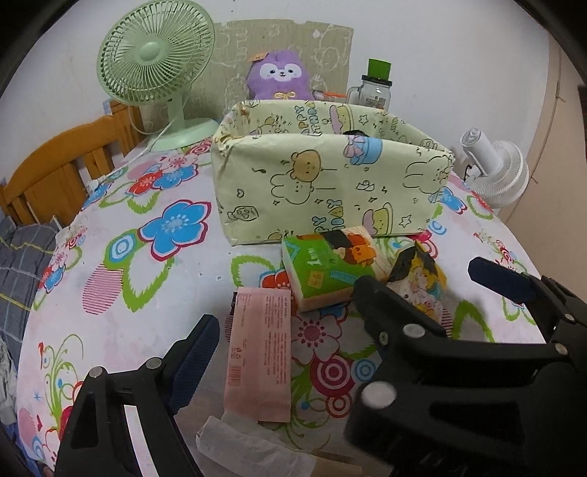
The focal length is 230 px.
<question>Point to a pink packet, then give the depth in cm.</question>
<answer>column 261, row 363, 12.4 cm</answer>
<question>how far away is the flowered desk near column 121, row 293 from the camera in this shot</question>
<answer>15.5 cm</answer>
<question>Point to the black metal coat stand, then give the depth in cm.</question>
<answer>There isn't a black metal coat stand in this view.</answer>
